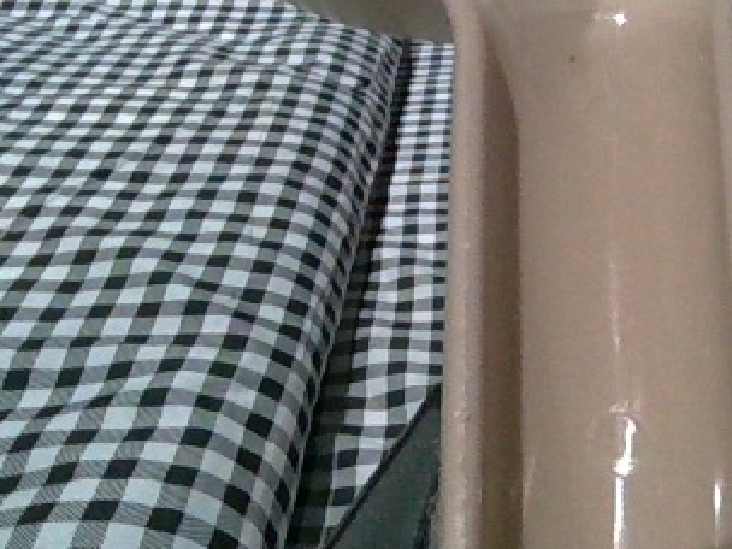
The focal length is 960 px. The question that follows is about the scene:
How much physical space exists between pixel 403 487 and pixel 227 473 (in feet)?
0.952

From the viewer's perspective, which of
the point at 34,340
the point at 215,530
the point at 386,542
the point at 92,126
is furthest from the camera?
the point at 92,126

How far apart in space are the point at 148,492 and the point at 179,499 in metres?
0.011

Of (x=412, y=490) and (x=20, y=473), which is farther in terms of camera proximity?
(x=20, y=473)

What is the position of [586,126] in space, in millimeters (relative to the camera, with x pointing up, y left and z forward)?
(15, -22, 95)

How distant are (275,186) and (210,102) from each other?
12.2cm

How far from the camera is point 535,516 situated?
81mm

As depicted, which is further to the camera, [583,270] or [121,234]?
[121,234]

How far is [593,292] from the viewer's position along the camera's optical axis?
3.46 inches

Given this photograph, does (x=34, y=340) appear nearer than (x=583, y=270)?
No

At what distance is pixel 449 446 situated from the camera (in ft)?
0.253

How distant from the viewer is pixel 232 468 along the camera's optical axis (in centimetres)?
36.5

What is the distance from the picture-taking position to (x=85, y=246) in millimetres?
482

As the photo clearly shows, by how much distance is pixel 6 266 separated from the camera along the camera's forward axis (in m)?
0.475

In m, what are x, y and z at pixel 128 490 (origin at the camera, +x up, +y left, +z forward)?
(-0.073, 0.079, 0.347)

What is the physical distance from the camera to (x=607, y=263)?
8.9cm

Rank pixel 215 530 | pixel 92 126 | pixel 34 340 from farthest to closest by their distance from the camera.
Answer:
1. pixel 92 126
2. pixel 34 340
3. pixel 215 530

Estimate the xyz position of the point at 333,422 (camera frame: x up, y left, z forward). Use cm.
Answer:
(-7.1, 1.4, 47.5)

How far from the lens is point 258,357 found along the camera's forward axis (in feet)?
1.368

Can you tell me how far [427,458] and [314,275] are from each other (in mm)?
398

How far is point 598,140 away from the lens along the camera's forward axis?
9.4 cm

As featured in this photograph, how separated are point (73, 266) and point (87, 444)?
126 millimetres

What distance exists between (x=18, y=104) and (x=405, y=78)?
0.313 metres
